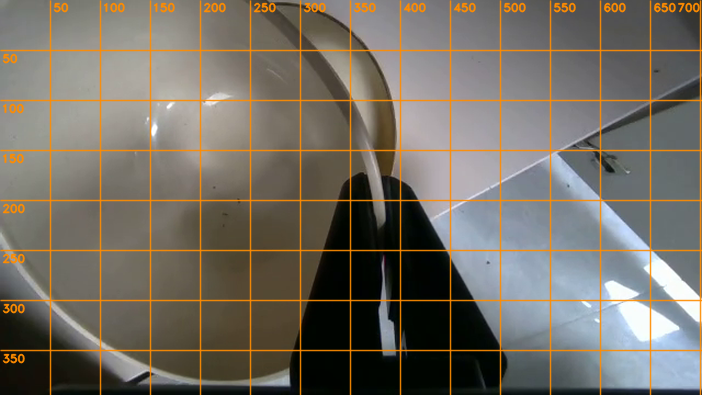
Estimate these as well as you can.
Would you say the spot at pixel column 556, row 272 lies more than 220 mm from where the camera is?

yes

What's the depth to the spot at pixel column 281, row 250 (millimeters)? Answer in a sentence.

The distance from the camera to the spot at pixel column 281, row 250 is 180 mm.

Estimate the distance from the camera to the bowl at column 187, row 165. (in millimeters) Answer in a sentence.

The picture puts the bowl at column 187, row 165 at a depth of 188 mm.

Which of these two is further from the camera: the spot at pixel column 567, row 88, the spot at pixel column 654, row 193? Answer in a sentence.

Between the spot at pixel column 567, row 88 and the spot at pixel column 654, row 193, the more distant from the lens is the spot at pixel column 654, row 193.

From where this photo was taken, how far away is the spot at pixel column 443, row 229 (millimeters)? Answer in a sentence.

The depth of the spot at pixel column 443, row 229 is 569 mm.

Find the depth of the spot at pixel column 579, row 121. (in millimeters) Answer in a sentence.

In this image, the depth of the spot at pixel column 579, row 121 is roughly 171 mm.

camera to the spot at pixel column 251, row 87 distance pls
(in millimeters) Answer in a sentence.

The scene depth at the spot at pixel column 251, row 87 is 170 mm.

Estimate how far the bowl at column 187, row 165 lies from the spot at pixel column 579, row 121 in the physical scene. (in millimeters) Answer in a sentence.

The bowl at column 187, row 165 lies at a distance from the spot at pixel column 579, row 121 of about 197 mm.

